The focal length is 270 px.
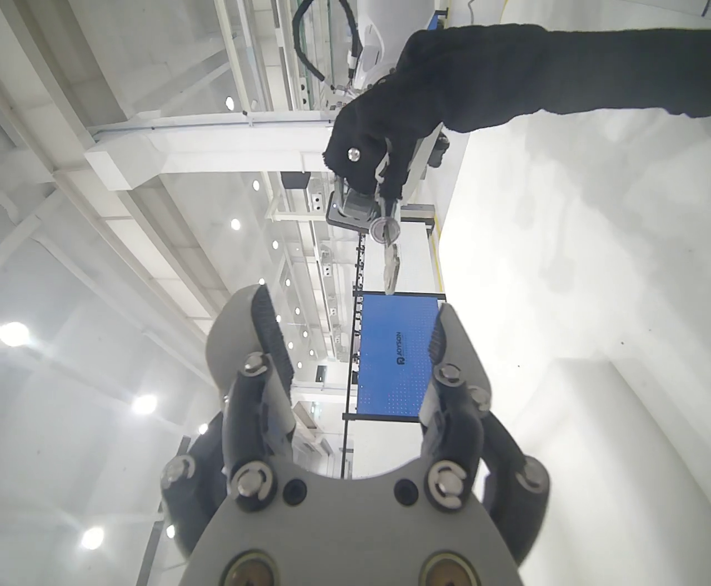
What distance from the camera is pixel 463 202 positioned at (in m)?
0.631

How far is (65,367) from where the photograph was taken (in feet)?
11.273

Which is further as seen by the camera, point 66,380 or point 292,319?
point 292,319

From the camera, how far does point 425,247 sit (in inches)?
131.25

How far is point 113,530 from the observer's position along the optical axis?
3.778 metres

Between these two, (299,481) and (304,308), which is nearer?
(299,481)

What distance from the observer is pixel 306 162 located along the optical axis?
12.492 ft

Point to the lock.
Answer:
(384, 230)

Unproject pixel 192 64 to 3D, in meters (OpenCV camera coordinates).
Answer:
(-2.362, -3.570, 3.667)

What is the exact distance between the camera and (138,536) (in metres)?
4.165

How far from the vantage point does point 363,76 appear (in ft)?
0.887

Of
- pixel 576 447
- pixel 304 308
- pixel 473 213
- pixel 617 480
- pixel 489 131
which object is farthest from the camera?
pixel 304 308

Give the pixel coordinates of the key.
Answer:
[391,266]

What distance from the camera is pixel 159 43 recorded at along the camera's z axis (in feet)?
10.693

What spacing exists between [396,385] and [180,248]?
442.9cm

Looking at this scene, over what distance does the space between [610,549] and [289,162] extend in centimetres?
438.8

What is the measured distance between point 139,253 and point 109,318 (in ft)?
3.797

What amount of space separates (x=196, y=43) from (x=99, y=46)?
1284 millimetres

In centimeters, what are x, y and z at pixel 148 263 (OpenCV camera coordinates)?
(-348.4, -69.8, 442.4)
